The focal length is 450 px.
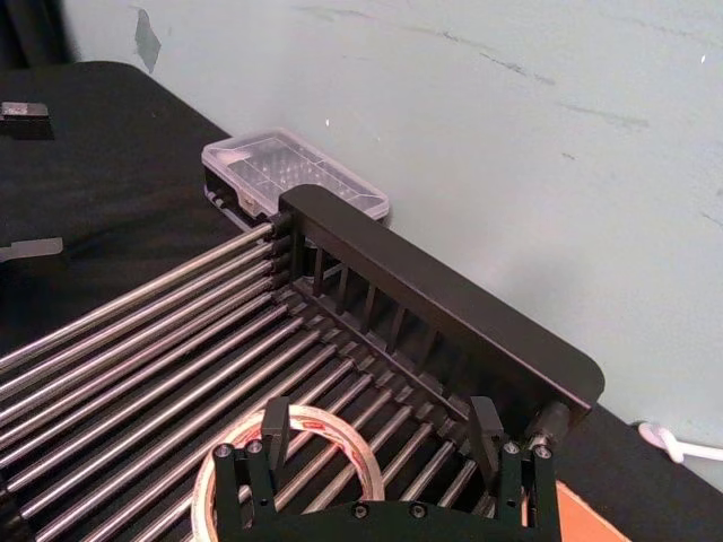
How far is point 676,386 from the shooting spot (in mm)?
276

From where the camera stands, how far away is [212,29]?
47.8 centimetres

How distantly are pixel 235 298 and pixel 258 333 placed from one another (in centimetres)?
2.9

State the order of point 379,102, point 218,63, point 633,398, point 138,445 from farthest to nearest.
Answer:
point 218,63, point 379,102, point 633,398, point 138,445

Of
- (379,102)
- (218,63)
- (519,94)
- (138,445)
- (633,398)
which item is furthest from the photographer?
(218,63)

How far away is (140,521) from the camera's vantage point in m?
0.22

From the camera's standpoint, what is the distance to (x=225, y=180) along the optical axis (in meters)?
0.38

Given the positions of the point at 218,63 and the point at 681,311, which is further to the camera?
the point at 218,63

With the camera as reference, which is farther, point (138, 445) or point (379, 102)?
point (379, 102)

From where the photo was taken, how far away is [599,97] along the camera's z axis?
24.1 centimetres

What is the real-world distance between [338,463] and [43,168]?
1.327 ft

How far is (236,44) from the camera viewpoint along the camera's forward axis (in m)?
0.46

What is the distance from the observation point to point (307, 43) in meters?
0.39

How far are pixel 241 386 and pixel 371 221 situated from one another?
129mm

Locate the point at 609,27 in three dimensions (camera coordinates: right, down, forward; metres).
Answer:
(0.125, -0.128, 0.225)

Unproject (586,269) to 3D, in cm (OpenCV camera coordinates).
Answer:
(14.4, -0.5, 28.7)

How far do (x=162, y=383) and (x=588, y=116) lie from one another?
0.954 ft

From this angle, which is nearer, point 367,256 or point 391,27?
point 367,256

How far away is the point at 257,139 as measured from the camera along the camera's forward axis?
0.42 metres

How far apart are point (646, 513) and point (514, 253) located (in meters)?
0.18

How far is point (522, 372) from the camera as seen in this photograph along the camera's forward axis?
21.8 centimetres

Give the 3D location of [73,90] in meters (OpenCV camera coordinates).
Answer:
(-0.367, -0.236, 0.556)

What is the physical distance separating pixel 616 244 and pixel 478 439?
169mm
